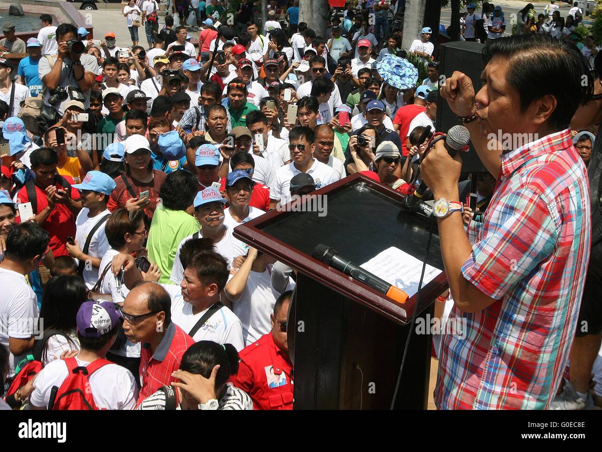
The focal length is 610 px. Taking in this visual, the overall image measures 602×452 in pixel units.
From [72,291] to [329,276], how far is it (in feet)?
8.71

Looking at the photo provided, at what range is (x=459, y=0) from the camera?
1917 centimetres

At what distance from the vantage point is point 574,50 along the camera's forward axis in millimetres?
1657

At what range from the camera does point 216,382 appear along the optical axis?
117 inches

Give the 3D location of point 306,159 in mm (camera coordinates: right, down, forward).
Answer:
(58, -682, 6273)

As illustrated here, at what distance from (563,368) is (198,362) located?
1704 mm

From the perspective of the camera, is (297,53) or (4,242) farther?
(297,53)

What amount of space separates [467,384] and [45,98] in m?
7.86

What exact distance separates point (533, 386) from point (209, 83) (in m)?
7.11

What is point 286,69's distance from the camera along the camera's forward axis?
471 inches

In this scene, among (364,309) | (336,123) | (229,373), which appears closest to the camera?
(364,309)

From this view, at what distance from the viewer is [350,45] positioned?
14.7 meters

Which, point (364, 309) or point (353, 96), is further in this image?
point (353, 96)

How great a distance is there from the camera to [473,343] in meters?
1.80

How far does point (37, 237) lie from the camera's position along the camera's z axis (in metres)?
4.27

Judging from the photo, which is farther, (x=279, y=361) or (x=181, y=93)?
(x=181, y=93)

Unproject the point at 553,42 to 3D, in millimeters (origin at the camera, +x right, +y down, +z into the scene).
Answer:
(677, -492, 1648)

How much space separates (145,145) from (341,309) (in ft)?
14.7

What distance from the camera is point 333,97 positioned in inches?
356

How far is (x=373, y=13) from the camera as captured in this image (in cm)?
1917

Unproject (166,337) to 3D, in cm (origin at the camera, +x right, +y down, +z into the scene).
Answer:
(-76, 63, 349)

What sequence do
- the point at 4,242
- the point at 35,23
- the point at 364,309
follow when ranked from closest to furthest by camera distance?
1. the point at 364,309
2. the point at 4,242
3. the point at 35,23
